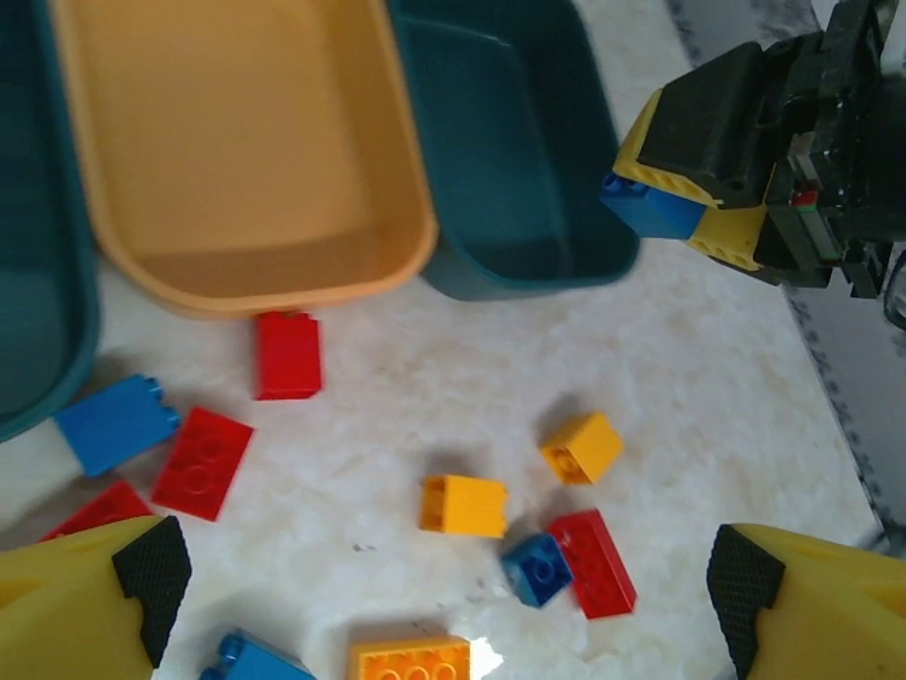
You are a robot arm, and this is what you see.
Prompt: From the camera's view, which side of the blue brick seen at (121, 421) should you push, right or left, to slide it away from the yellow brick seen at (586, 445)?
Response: Right

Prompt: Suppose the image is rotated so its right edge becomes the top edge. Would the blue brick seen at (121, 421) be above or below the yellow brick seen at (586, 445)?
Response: Below

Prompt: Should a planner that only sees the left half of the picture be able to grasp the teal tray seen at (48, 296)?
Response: Yes

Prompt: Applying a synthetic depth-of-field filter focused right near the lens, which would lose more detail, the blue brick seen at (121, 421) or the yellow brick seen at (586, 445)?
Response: The yellow brick

